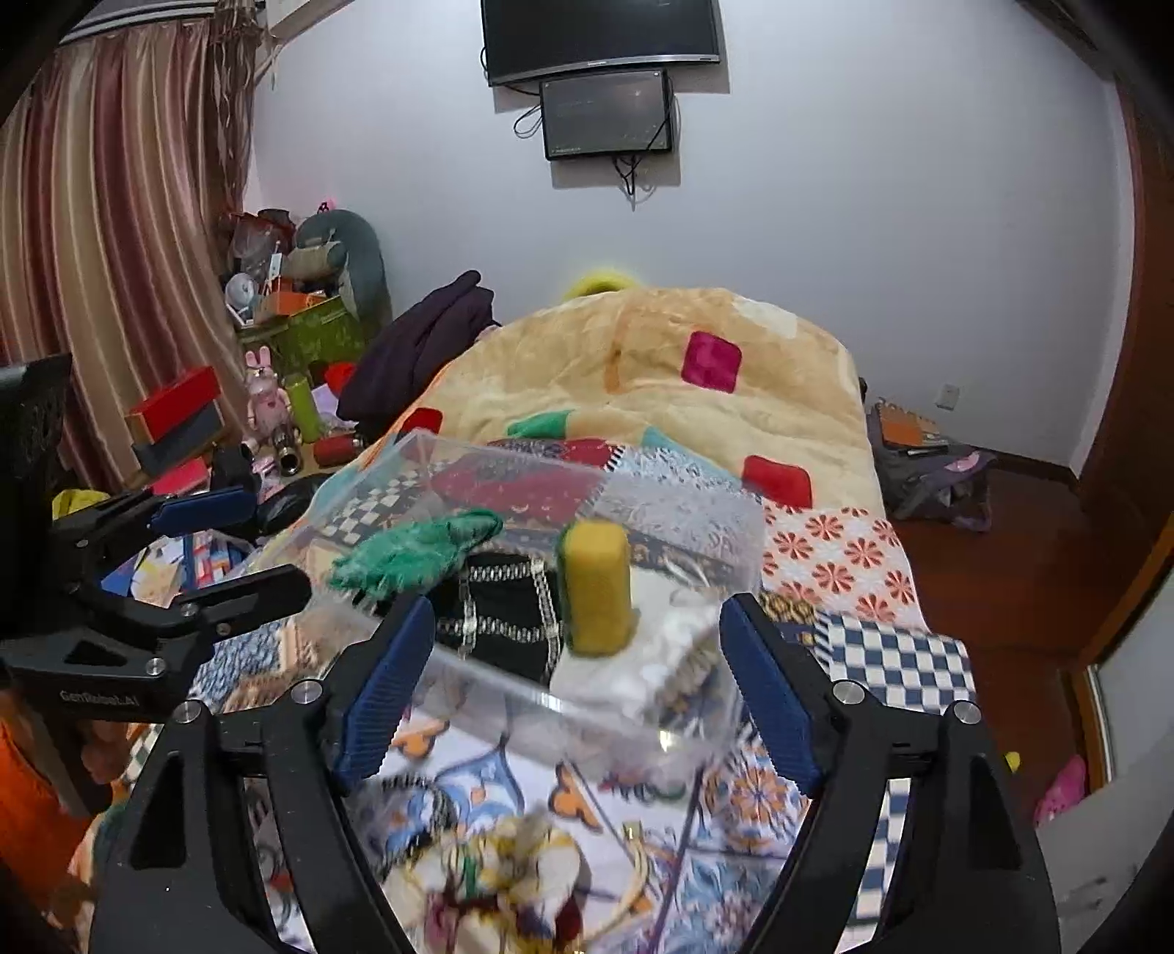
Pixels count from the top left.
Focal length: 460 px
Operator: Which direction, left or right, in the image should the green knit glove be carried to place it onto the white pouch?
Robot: right
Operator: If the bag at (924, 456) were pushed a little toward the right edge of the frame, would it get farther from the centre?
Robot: yes
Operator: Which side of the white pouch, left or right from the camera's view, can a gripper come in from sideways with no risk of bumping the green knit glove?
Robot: right
